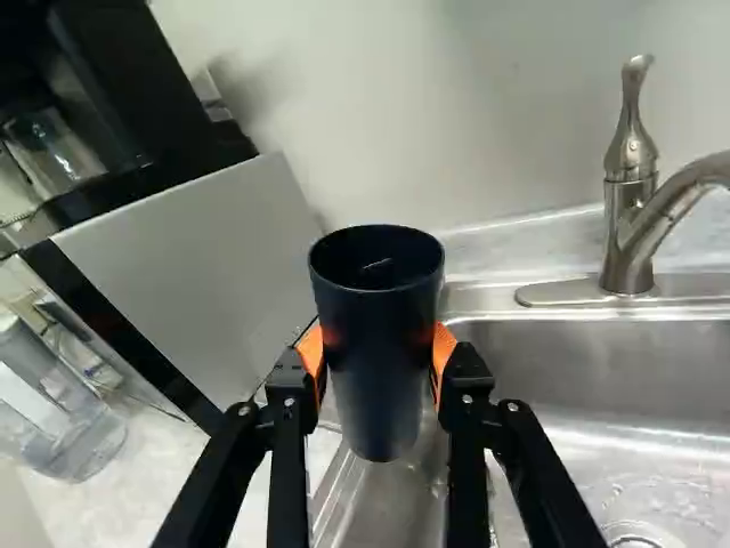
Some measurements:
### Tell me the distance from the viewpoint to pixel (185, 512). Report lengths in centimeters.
8.3

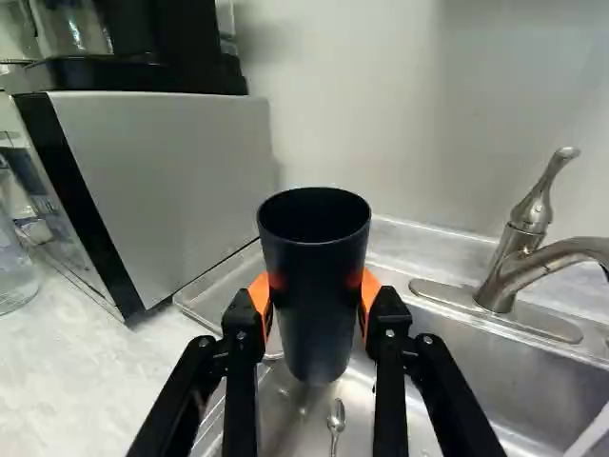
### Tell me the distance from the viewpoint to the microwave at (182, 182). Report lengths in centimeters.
34.7

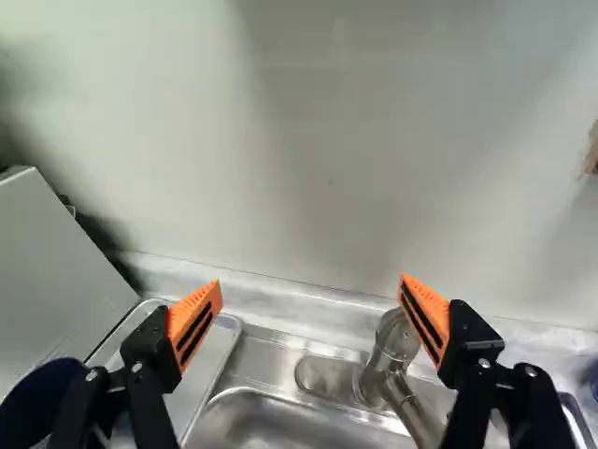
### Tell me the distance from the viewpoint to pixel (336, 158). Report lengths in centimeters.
25.0

